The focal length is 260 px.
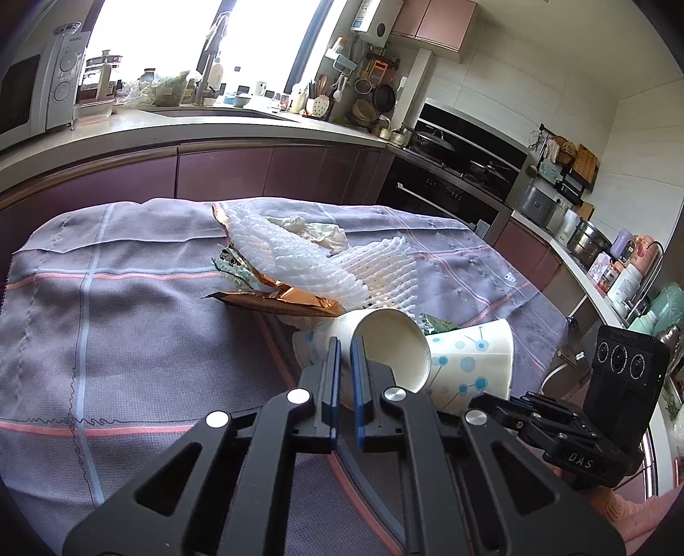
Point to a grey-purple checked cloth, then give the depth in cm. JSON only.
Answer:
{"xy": [128, 325], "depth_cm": 15.5}

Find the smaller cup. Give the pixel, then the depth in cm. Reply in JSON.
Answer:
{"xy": [393, 349], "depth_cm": 14.1}

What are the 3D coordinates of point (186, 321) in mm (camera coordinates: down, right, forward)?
(37, -130, 185)

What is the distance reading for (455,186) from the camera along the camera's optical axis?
1508 mm

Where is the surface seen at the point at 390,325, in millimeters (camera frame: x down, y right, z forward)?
(27, 26, 145)

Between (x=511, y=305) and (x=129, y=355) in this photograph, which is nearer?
(x=129, y=355)

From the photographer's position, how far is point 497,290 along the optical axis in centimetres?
44.3

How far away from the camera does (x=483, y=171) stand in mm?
1416

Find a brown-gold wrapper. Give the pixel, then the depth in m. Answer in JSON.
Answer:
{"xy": [278, 302], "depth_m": 0.171}

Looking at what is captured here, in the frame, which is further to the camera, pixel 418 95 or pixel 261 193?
pixel 418 95

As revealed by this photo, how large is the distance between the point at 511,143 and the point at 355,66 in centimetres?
129.9

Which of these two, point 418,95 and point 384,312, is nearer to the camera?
point 384,312

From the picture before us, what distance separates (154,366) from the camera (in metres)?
0.144

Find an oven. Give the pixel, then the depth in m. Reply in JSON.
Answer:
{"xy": [436, 191], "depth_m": 1.563}

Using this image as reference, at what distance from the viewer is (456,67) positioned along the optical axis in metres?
1.505

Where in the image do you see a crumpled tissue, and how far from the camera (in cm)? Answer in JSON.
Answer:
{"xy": [314, 229], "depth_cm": 30.7}

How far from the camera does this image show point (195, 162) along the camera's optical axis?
1.732ft

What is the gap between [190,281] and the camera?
22.0 centimetres

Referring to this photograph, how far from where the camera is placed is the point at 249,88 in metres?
1.016

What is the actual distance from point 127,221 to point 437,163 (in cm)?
173.3

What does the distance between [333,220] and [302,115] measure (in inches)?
53.31

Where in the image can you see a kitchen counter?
(128,128)

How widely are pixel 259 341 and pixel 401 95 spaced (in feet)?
7.394
